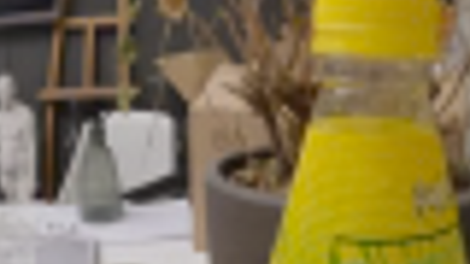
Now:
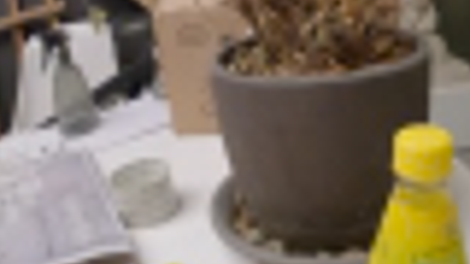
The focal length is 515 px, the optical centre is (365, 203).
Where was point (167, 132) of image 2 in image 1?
[186, 243]
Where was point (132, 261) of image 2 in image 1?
out of view
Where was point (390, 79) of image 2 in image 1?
hidden
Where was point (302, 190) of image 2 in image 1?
out of view
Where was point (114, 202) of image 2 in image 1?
out of view
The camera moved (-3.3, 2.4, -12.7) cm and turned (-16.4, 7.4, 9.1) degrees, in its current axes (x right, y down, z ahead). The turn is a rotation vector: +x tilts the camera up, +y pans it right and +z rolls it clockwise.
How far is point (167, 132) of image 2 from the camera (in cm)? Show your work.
Same point in image 1: (186, 243)
Lens distortion: too large to triangulate
Depth ≈ 85.3 cm
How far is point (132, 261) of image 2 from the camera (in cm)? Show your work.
Same point in image 1: out of view, so can't triangulate
Depth ≈ 54.5 cm
